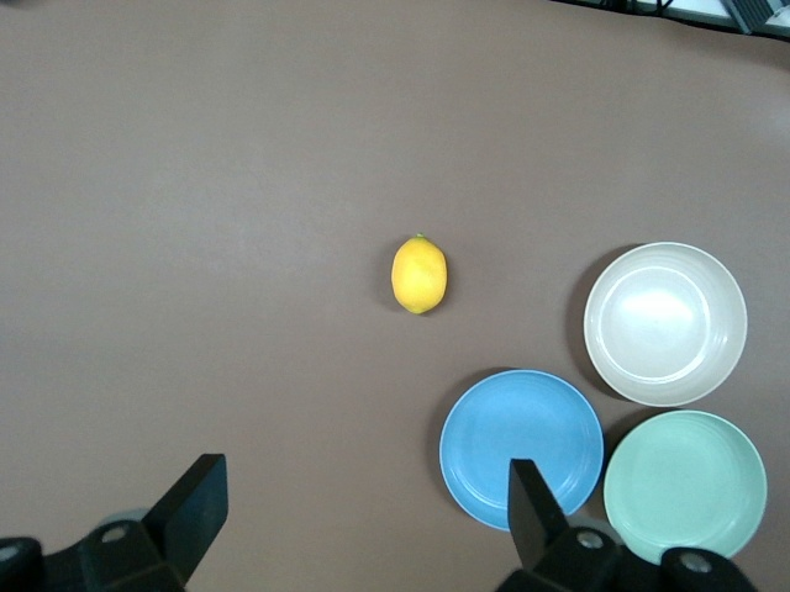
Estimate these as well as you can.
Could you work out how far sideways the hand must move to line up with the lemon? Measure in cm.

Right 3.0 cm.

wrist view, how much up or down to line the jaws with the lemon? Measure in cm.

Up 6.9 cm.

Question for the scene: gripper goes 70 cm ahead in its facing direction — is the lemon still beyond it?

No.

